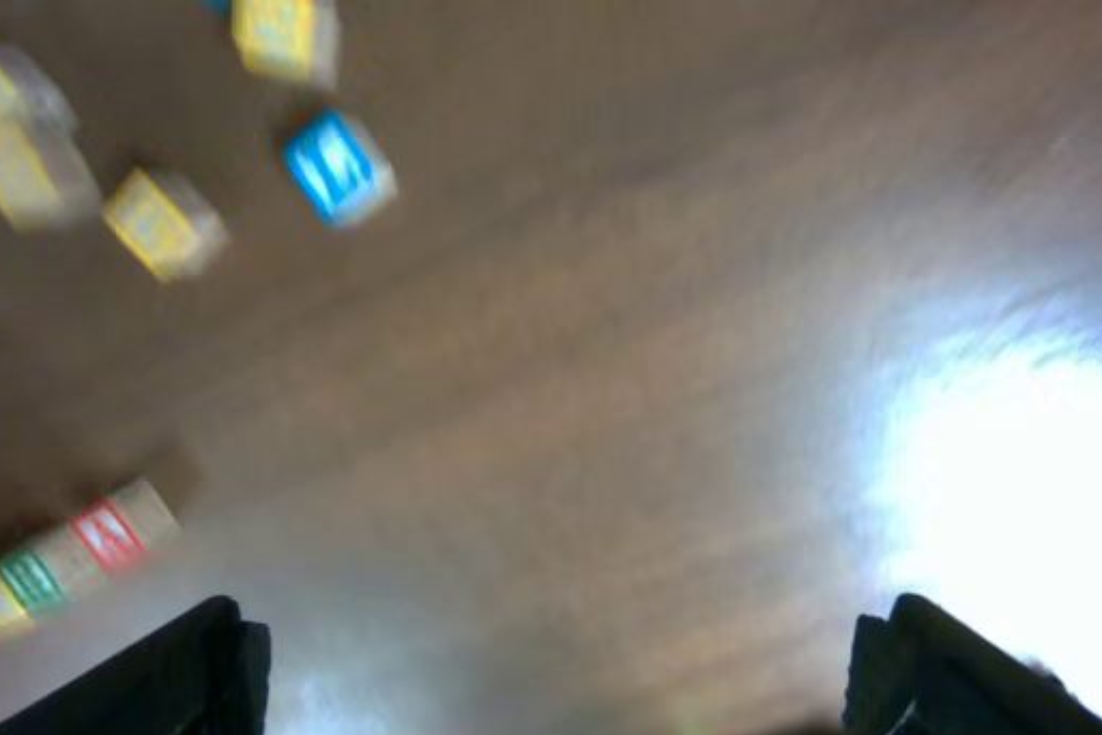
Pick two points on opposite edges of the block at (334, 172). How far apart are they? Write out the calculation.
Real span ≈ 3.7 cm
Edge pixels: (305, 193), (374, 146)
Span in pixels = √((374 − 305)² + (193 − 146)²) = 83 px
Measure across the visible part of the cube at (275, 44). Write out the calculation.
Real span ≈ 4.3 cm
Edge pixels: (237, 44), (338, 44)
Span in pixels = 338 − 237 = 101 px
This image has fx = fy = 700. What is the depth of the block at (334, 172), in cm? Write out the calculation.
Distance from the camera = focal length × real span / span in pixels = 700 × 3.7 / 83 = 31.2 cm
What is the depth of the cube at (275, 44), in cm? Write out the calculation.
Distance from the camera = focal length × real span / span in pixels = 700 × 4.3 / 101 = 29.8 cm
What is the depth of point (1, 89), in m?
0.318
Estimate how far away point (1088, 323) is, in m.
0.316
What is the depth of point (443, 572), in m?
0.387
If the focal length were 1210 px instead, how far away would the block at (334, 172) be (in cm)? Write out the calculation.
Distance from the camera = focal length × real span / span in pixels = 1210 × 3.7 / 83 = 53.9 cm
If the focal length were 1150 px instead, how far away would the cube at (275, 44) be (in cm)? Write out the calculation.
Distance from the camera = focal length × real span / span in pixels = 1150 × 4.3 / 101 = 49.0 cm
